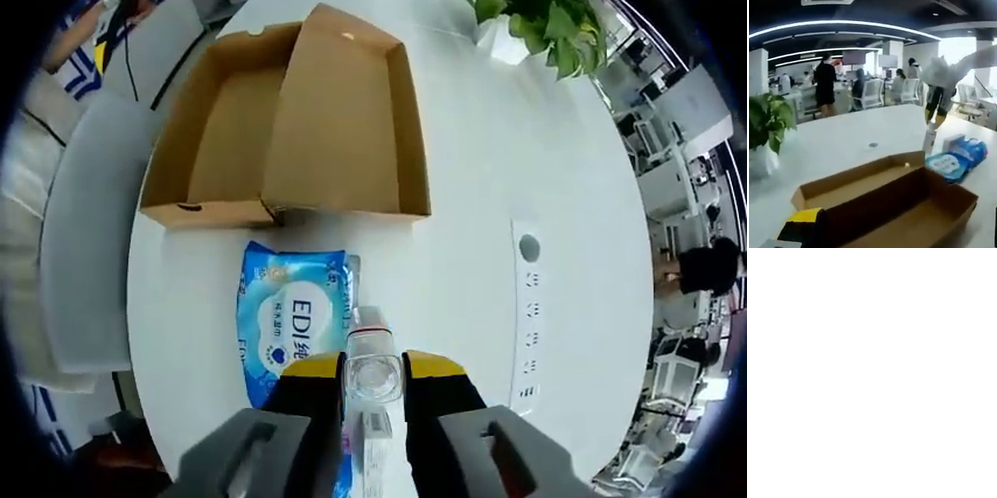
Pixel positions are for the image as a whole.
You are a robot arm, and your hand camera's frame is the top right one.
Q: Which has the larger depth value, the blue soft wipes pack @ x=956, y=159 or the brown cardboard shoe box @ x=898, y=227? Reply in plain English.
A: Looks like the blue soft wipes pack.
Q: Is point x=807, y=100 more in the foreground than point x=943, y=151? (Y/N)
A: N.
Q: Given point x=957, y=159 and point x=812, y=92, return the one farther from the camera. Reply in plain English.
A: Point x=812, y=92 sits farther back.
Q: What is the depth value of point x=814, y=170? No need to be exact. Reply in plain English.
A: About 50 cm from the camera.
Q: need distance the blue soft wipes pack @ x=956, y=159 to point x=914, y=16
No need to be exact. Reply in plain English.
A: Around 498 cm.
Q: Guess how far point x=914, y=16 is from the lens. No need to be exact. Reply in plain English.
A: Maybe 384 cm.
Q: What's the range from the camera to point x=938, y=198? No need to be exact. Reply in plain English.
A: That's 30 cm.
